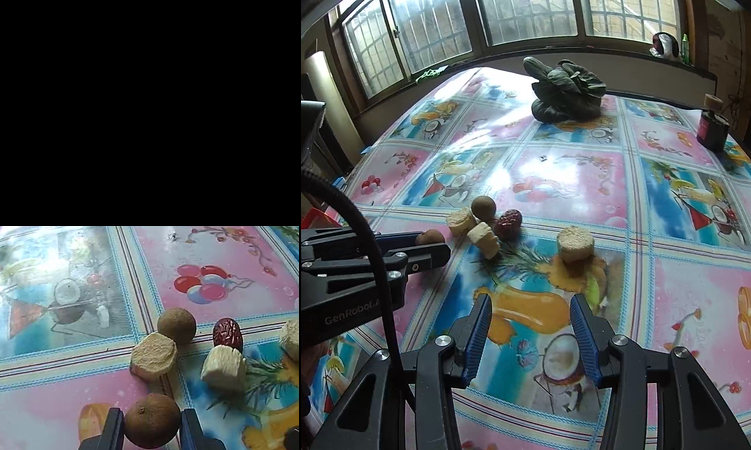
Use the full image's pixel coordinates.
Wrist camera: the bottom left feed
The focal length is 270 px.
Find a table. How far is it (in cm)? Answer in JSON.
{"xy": [32, 431], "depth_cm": 13.2}
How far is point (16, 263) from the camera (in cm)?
19.3
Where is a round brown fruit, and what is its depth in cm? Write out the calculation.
Pixel: (152, 421)
Endpoints: (130, 441), (175, 401)
Size in pixels = sqrt((175 - 130)^2 + (441 - 401)^2) = 60 px
True size ≈ 2.7 cm
Depth = focal length * true size / size in pixels = 270 * 2.7 / 60 = 12.2 cm
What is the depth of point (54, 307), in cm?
17.3
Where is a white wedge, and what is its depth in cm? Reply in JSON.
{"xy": [223, 368], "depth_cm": 13.6}
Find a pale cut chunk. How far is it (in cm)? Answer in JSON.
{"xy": [154, 356], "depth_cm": 14.4}
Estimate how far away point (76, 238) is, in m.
0.212
